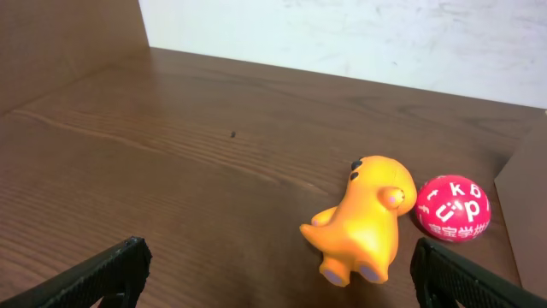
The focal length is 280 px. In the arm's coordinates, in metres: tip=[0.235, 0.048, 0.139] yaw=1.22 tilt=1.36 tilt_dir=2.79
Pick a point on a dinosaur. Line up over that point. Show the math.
Dinosaur: pixel (367, 223)
Where the gripper would land: below the picture
Error right in the picture ≈ 0.075 m
Error up in the picture ≈ 0.082 m
Picture right, in the arm's axes = (cos(yaw), sin(yaw)) = (cos(1.22), sin(1.22)) = (0.344, 0.939)
Picture up, in the arm's axes = (-sin(yaw), cos(yaw)) = (-0.939, 0.344)
Move = error right × picture right + error up × picture up = 0.075 × (0.344, 0.939) + 0.082 × (-0.939, 0.344) = (-0.051, 0.099) m
New position = tip + move = (0.235, 0.048) + (-0.051, 0.099) = (0.184, 0.147) m
Length of the move = √((-0.051)² + 0.099²) = 0.111 m
Lined up before moving (within 0.02 m)? 0.111 ≥ 0.02, so no
